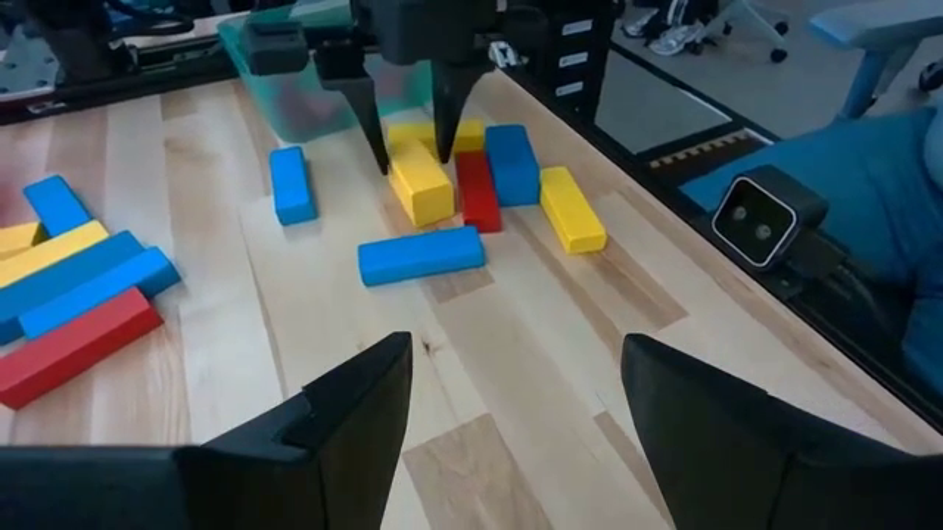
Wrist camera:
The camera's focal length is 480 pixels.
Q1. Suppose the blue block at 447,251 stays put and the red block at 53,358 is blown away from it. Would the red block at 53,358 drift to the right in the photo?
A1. no

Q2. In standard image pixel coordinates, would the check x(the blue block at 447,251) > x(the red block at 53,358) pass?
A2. yes

